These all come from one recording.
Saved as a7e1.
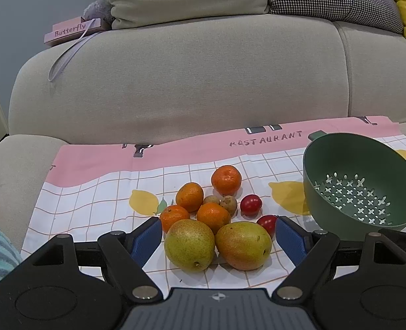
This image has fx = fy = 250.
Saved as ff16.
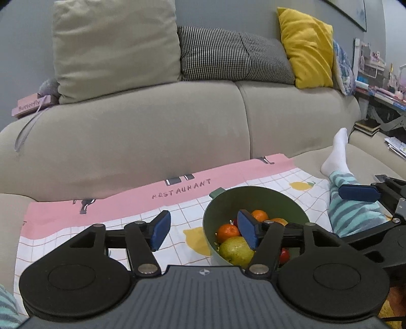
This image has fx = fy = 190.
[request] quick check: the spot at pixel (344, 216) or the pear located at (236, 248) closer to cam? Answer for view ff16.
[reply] The pear located at (236, 248)
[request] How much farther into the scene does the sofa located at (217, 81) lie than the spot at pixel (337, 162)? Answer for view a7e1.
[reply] Roughly 170 millimeters
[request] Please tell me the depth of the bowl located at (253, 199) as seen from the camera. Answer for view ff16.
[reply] Roughly 389 millimeters
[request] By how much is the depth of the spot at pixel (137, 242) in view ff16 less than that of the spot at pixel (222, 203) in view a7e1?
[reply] 277 millimeters
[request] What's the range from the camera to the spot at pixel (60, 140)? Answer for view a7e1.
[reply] Roughly 578 millimeters
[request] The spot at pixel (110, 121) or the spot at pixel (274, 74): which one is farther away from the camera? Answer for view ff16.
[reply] The spot at pixel (274, 74)
